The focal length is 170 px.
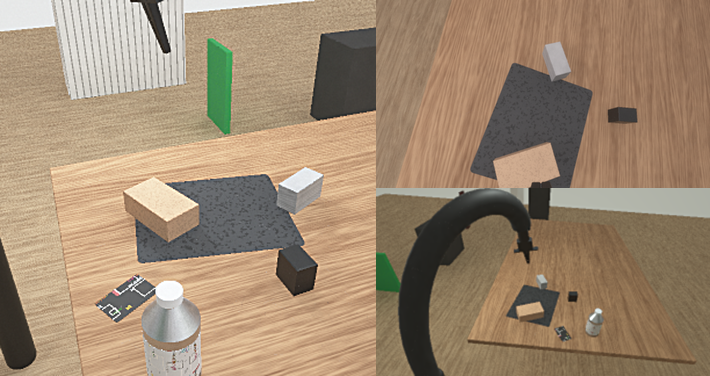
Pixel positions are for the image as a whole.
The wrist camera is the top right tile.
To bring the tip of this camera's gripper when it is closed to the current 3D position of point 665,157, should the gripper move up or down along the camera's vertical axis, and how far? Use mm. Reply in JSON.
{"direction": "down", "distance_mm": 107}

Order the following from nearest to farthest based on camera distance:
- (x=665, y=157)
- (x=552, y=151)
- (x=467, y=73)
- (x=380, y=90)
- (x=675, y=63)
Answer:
(x=552, y=151) < (x=467, y=73) < (x=665, y=157) < (x=675, y=63) < (x=380, y=90)

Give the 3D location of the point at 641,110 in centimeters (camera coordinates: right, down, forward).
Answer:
(28.7, 4.8, 50.4)

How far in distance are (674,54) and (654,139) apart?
29.7 centimetres

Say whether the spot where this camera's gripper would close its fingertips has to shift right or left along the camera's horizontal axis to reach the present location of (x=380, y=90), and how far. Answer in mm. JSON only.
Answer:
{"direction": "left", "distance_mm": 936}

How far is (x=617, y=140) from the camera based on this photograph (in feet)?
1.54

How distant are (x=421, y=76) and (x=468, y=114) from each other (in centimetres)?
85.2

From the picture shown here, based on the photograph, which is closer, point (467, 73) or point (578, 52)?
point (467, 73)

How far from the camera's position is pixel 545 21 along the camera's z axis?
0.52 metres

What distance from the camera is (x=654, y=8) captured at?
1.983 ft

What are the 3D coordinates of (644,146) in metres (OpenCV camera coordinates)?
(0.282, 0.146, 0.480)

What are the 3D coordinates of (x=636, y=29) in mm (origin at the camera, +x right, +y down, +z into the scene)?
(307, -212, 569)

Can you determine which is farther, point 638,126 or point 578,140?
point 638,126

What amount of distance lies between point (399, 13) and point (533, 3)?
110.3 cm

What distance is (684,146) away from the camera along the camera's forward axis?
49.9 cm

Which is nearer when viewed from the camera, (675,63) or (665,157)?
(665,157)

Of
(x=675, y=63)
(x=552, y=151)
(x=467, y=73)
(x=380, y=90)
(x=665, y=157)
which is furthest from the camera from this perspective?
(x=380, y=90)

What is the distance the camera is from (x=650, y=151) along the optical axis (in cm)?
47.9

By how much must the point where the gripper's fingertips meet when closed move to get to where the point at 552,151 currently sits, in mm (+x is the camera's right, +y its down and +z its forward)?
(22, 58, 260)

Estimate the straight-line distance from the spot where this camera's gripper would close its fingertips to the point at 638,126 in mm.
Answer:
452

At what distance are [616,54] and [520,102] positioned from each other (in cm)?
33.2

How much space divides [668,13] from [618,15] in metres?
0.20

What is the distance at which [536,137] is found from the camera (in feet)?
1.44

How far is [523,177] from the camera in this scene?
36.9 centimetres

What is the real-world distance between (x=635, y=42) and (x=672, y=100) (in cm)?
21.1

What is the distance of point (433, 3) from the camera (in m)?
1.17

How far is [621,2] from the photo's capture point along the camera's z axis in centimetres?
58.6
